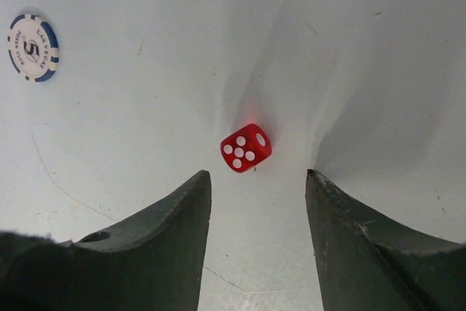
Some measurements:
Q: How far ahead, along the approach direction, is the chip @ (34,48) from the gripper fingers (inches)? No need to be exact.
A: 3
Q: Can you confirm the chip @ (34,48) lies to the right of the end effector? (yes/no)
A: no
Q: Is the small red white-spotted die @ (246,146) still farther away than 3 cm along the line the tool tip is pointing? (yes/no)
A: no
